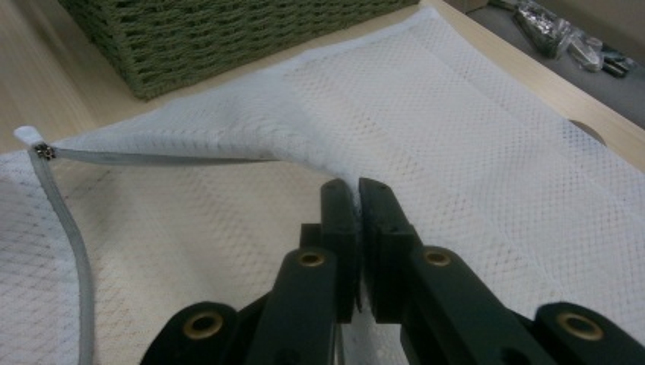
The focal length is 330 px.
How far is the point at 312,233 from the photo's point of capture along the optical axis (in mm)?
89

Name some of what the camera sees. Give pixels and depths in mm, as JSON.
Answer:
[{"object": "basket", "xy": [228, 38], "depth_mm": 276}]

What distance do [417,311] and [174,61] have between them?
0.864ft

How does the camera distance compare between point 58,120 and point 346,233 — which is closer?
point 346,233

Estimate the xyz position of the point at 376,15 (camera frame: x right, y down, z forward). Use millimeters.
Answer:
(64, -194, 384)

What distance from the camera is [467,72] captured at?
1.165 feet

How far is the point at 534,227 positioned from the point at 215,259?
0.775 ft

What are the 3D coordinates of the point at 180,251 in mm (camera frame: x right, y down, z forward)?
(-86, 42, 201)

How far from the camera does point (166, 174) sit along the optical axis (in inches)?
9.02

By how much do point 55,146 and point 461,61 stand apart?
377 mm

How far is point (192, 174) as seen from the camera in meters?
0.232

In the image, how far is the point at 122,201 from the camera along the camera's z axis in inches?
8.39

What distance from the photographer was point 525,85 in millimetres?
360

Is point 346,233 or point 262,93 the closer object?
point 346,233

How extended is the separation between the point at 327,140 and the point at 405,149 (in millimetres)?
66

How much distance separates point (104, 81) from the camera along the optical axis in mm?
269

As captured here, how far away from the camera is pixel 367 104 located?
0.990 feet

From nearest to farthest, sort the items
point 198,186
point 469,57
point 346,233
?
point 346,233 < point 198,186 < point 469,57
